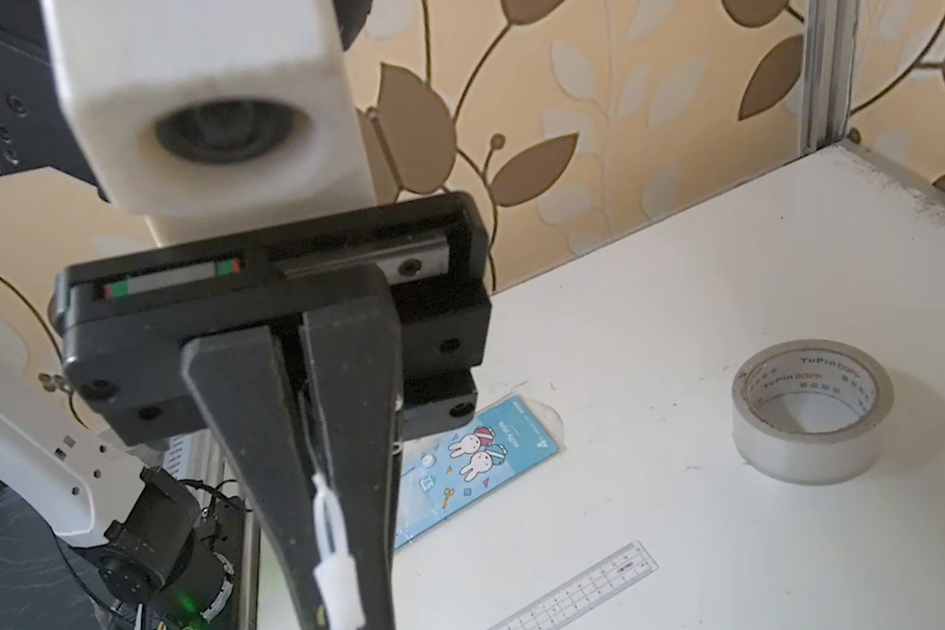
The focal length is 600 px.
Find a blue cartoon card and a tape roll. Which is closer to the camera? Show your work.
Blue cartoon card: pixel (461, 466), depth ≈ 55.9 cm
Tape roll: pixel (814, 395), depth ≈ 46.1 cm
Compare the depths: 46.1 < 55.9
Answer: tape roll
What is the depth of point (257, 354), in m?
0.138
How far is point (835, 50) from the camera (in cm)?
63.9
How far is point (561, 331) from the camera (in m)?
0.631
